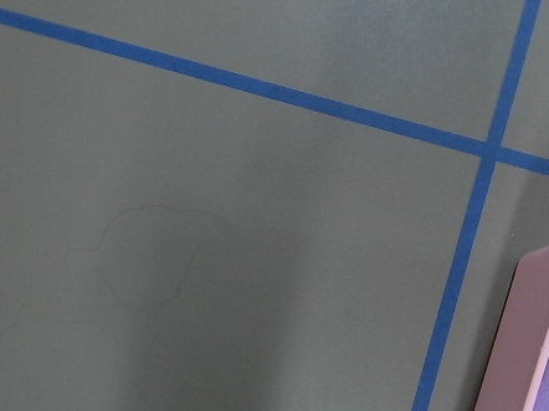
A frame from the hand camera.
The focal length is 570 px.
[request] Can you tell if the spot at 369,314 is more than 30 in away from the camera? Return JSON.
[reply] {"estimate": false}
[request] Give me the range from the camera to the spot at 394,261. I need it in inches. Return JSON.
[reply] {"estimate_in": 14.6}
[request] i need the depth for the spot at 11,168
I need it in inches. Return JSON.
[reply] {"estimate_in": 15.6}
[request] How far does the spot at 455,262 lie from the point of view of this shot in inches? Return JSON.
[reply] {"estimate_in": 14.5}
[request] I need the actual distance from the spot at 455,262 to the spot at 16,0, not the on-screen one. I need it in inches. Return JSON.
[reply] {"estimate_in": 13.5}
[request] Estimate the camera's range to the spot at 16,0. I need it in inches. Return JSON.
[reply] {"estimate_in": 16.0}
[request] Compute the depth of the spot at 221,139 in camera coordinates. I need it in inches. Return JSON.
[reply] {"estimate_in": 15.2}
